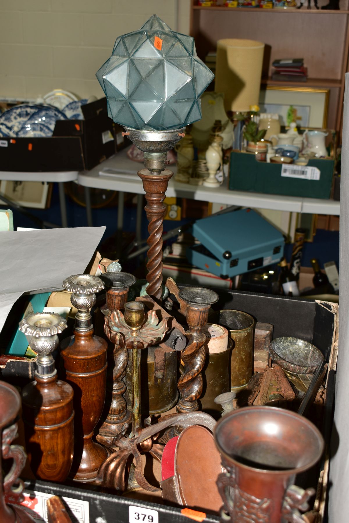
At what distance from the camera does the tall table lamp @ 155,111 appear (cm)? 134.2 cm
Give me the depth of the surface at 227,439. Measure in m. 1.073 m
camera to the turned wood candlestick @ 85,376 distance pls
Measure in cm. 127.4 cm
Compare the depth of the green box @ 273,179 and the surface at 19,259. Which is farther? The green box @ 273,179
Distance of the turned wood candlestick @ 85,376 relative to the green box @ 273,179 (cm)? 149.2 cm
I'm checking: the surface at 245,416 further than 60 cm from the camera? Yes
